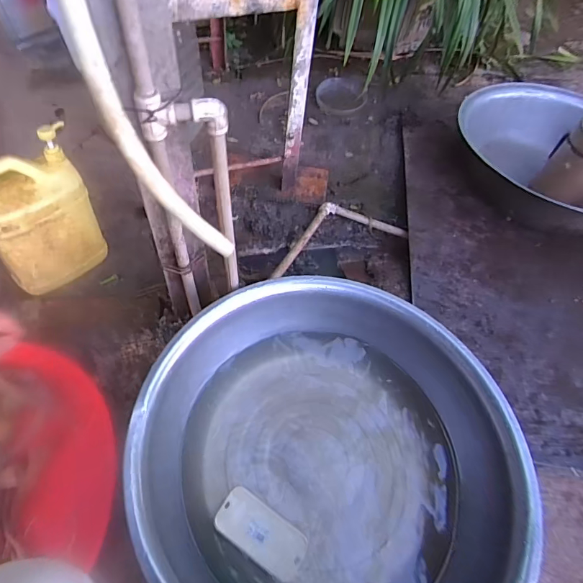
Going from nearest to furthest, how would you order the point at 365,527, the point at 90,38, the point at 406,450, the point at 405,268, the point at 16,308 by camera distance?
the point at 90,38
the point at 365,527
the point at 406,450
the point at 16,308
the point at 405,268

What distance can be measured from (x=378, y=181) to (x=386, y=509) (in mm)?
899

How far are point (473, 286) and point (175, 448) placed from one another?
30.02 inches

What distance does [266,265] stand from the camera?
1.09 m

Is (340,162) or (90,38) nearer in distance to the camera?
(90,38)

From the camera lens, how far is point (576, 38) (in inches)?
83.32

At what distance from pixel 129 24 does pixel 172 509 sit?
24.78 inches

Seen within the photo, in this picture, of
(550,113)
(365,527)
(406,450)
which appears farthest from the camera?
(550,113)

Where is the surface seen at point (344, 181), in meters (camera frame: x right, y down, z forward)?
(0.158, -0.341, 1.253)

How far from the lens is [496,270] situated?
105.6cm

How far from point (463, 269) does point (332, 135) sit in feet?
2.07

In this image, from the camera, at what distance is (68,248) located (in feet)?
2.63

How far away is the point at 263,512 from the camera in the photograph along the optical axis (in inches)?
25.54

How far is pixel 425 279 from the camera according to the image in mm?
1006

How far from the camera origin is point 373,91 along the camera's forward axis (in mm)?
1445

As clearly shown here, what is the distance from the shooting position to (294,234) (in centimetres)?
110.8

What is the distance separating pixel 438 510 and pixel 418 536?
0.05 m

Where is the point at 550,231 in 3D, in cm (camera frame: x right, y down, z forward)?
(70.0, -16.9, 115.9)

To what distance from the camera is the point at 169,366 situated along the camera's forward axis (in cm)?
64.0

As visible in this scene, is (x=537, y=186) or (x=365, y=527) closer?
(x=365, y=527)

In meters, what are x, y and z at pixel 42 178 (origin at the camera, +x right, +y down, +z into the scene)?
(-0.460, -0.209, 0.710)

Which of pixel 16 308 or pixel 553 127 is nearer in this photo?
pixel 16 308

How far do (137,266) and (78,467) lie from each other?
1.406 feet
